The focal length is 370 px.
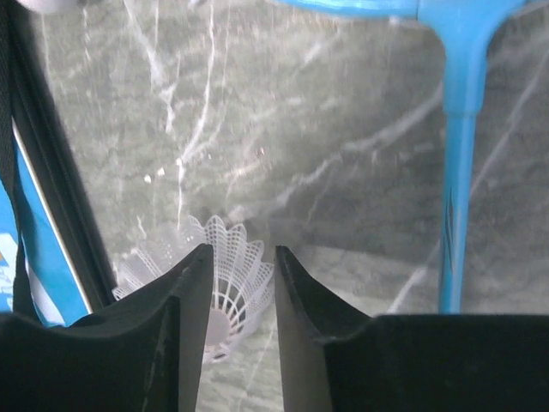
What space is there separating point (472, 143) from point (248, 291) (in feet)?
0.404

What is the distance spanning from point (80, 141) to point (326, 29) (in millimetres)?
137

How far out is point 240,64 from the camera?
12.9 centimetres

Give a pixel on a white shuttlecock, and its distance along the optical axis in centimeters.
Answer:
(238,275), 18.3 centimeters

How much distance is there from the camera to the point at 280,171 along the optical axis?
145 mm

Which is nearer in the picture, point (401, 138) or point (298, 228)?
point (401, 138)

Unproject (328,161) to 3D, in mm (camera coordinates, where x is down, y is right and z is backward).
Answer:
(-16, 19, -135)

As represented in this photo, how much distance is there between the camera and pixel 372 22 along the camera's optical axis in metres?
0.107

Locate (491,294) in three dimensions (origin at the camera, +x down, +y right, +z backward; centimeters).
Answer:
(3.1, 7.6, -13.5)

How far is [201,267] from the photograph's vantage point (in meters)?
0.113

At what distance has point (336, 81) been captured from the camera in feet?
0.390

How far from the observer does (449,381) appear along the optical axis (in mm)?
30

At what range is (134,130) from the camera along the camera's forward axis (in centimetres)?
16.5

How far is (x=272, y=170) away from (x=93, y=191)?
11.4 cm

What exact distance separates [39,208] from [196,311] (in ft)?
0.504

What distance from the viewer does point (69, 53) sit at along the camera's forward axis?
15.8 cm

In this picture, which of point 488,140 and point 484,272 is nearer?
point 488,140
